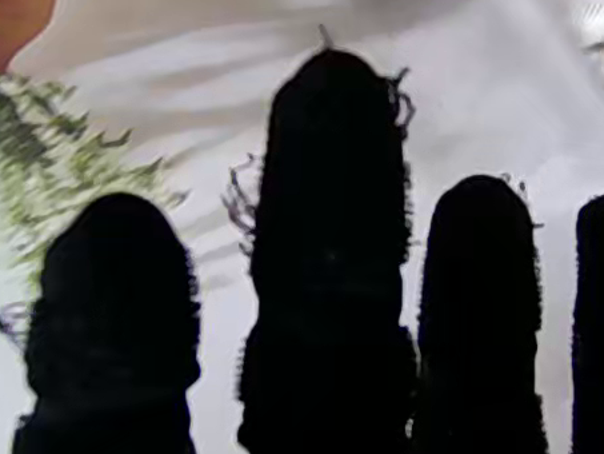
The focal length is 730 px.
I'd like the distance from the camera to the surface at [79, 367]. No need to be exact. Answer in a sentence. The camera sees the surface at [79, 367] at a depth of 9 centimetres.
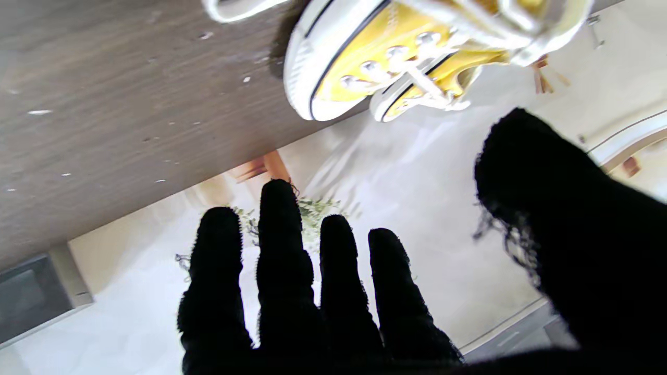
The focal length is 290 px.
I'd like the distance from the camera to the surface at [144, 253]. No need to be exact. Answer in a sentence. The camera sees the surface at [144, 253] at a depth of 51 centimetres.
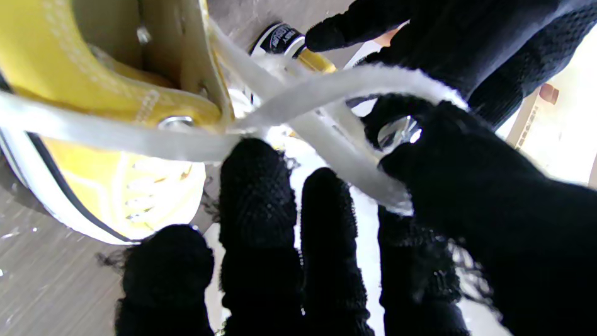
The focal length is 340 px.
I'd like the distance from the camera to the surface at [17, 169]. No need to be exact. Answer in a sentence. The camera sees the surface at [17, 169] at a depth of 15 centimetres.
